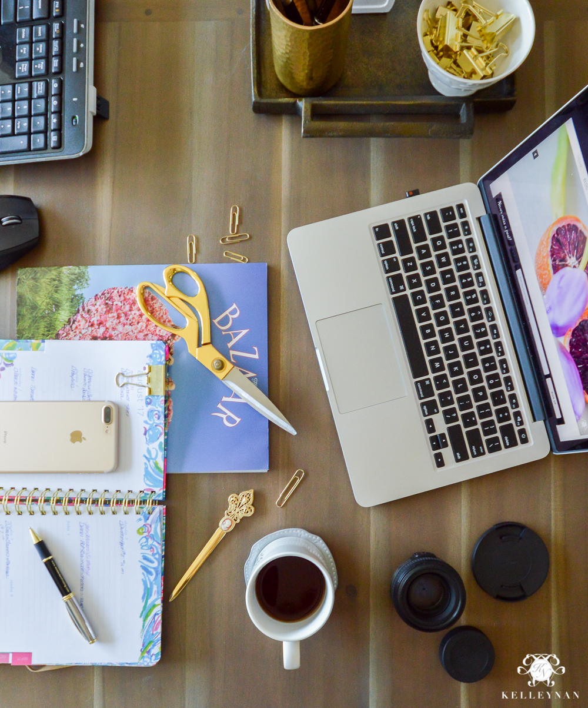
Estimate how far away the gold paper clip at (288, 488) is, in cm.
68.6
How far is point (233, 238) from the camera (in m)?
0.708
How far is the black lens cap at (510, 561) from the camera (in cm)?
67.1
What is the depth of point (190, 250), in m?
0.707
